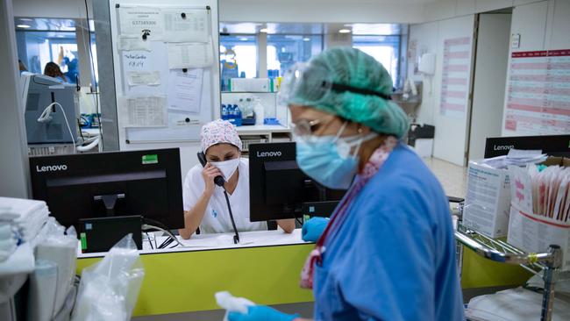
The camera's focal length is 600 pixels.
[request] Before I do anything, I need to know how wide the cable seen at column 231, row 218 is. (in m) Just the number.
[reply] 0.01
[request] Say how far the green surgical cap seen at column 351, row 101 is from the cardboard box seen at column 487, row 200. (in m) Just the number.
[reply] 0.77
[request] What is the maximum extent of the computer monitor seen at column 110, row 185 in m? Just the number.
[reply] 0.49
